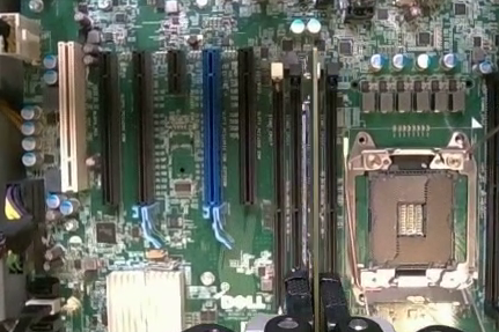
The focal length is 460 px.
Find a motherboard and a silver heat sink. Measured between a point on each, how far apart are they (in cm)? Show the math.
Motherboard: at (180, 160), depth ≈ 27.2 cm
Silver heat sink: at (142, 304), depth ≈ 26.7 cm
Gap across the image ≈ 8.8 cm
Depth gap = 27.2 - 26.7 = 0.5 cm
Distance = √(gap across the image² + depth gap²) = √(8.8² + 0.5²) = 8.8 cm
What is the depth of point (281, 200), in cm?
26.8
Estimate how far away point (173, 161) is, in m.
0.272
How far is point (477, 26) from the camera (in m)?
0.263
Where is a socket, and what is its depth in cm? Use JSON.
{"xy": [412, 211], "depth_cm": 26.7}
